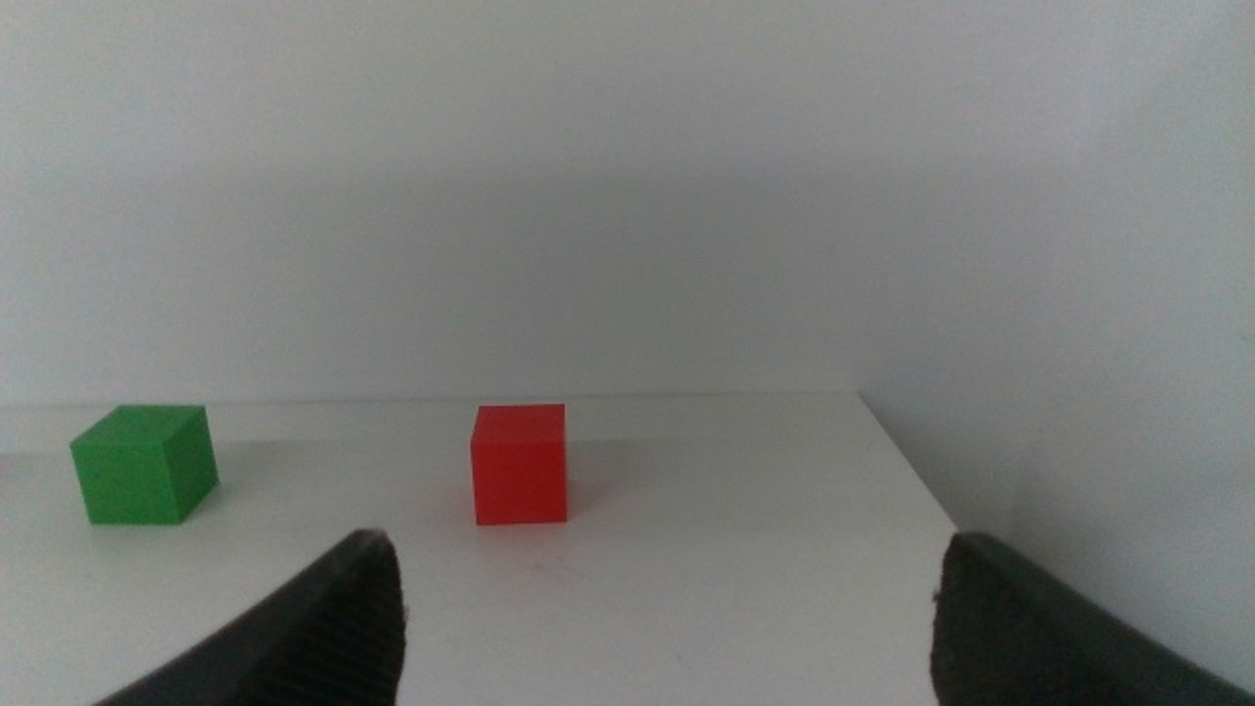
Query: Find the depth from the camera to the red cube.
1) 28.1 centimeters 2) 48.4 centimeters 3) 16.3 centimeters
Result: 2
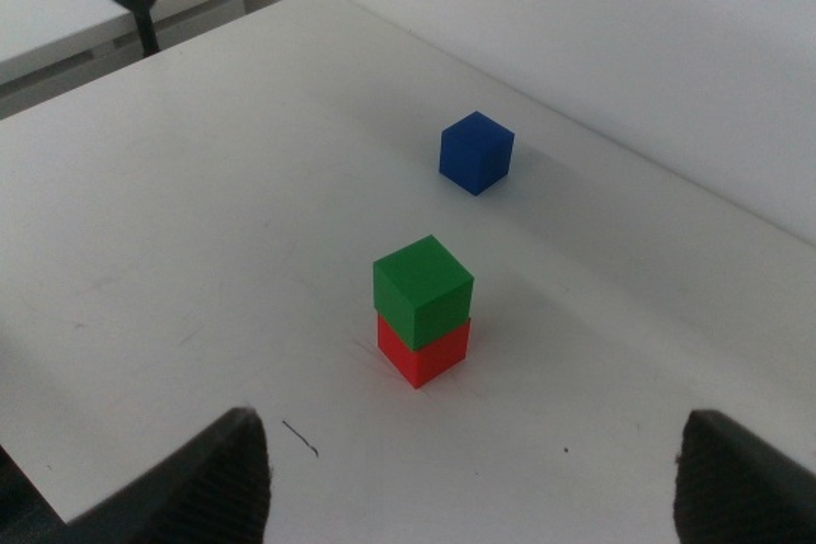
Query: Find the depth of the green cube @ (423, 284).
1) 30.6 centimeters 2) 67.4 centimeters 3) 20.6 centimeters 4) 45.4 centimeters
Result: 4
